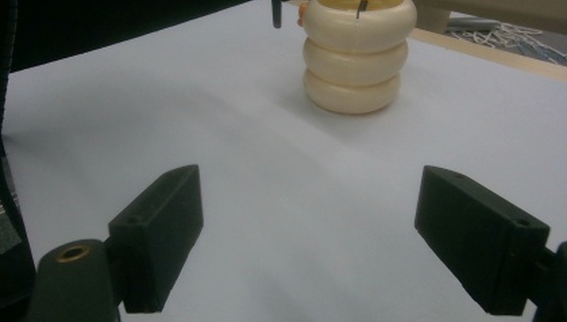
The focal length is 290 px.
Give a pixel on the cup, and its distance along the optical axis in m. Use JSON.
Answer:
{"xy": [355, 57], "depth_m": 0.258}

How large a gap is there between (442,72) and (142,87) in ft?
1.217

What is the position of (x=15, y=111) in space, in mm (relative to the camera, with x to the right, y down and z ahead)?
(-311, -57, 337)

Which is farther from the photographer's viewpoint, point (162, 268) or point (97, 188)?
point (97, 188)

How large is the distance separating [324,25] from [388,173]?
138mm

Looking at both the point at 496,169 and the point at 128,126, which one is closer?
the point at 496,169

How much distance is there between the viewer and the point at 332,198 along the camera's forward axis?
8.99 inches

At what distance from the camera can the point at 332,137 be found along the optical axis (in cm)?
28.0

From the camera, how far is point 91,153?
280 mm

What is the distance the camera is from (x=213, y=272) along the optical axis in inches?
7.48

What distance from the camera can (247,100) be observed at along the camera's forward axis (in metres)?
0.334

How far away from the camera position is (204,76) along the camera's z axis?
379 millimetres

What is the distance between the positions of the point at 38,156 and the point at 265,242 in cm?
24.4

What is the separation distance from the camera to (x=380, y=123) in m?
0.293

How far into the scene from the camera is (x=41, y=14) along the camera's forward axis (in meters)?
0.564

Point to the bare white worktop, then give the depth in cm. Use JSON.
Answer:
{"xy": [197, 112], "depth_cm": 32.0}

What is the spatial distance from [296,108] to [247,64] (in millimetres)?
128

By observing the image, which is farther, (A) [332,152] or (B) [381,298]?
(A) [332,152]

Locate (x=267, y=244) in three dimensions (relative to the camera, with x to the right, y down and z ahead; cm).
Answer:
(-1.1, 5.7, 20.3)
